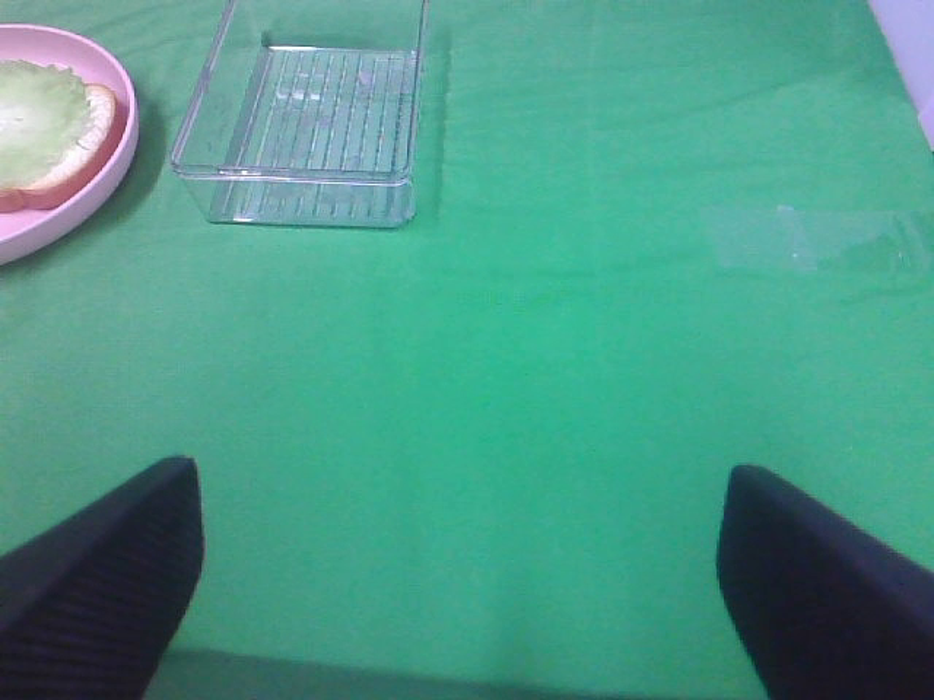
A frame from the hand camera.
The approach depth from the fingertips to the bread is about 34 cm.
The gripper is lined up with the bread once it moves 22 cm to the left and 1 cm up.
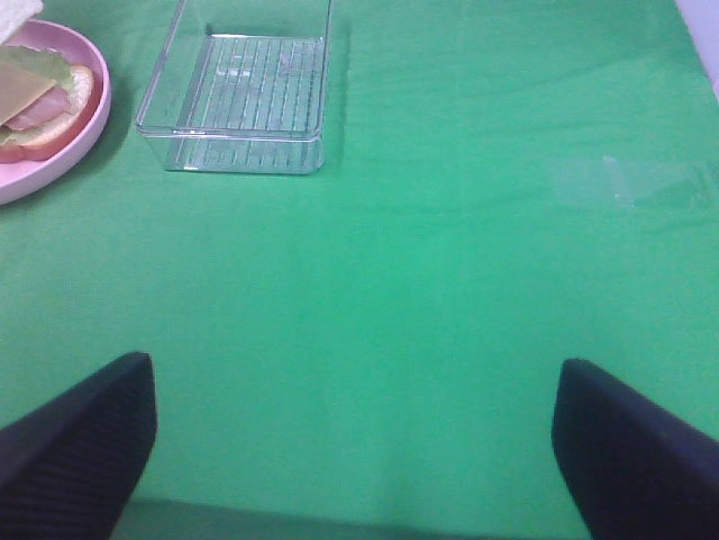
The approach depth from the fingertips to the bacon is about 35 cm.
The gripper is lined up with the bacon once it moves 23 cm to the left and 2 cm up.
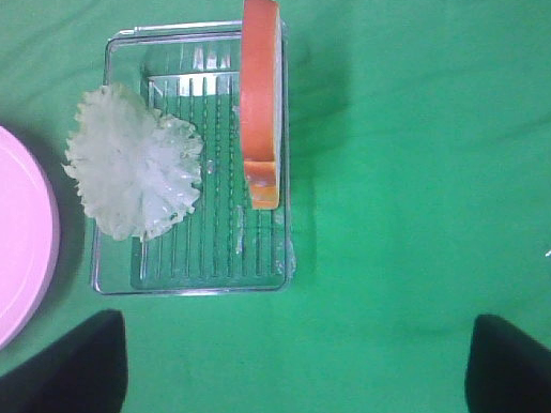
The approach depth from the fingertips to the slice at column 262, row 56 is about 20 cm.
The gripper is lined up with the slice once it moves 2 cm to the left and 5 cm up.
